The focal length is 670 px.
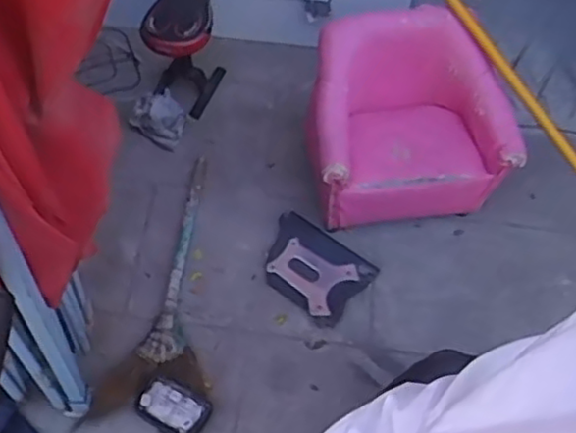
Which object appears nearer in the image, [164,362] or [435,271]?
[164,362]

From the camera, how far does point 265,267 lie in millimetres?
1726

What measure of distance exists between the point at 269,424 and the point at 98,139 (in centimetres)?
78.6

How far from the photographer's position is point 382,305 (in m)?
1.69

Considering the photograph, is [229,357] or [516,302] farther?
[516,302]

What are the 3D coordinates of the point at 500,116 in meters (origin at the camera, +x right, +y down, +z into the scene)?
(0.541, -0.254, 1.738)

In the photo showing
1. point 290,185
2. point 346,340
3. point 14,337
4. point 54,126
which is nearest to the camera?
point 54,126

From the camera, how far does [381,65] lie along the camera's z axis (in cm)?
164.6

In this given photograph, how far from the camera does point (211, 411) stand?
4.866 feet

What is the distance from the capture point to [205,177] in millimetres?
1876

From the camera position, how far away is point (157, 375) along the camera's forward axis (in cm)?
151.1

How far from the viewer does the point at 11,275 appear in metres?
0.95

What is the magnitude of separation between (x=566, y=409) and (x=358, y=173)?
4.558 feet

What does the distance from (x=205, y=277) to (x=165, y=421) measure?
1.251 feet

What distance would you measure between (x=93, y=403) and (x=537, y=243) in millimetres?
1253

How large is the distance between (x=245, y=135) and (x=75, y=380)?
89.4 cm

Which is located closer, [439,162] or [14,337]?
[14,337]

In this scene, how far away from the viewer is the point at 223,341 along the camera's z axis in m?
1.60

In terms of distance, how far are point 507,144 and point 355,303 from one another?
1.803ft

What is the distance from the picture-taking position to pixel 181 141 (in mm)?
1915

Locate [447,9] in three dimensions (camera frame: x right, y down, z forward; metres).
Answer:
(0.397, -0.514, 1.702)

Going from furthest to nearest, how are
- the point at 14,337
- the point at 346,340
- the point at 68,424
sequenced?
the point at 346,340, the point at 68,424, the point at 14,337

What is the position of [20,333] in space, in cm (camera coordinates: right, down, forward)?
(-48.5, 21.1, 119.2)
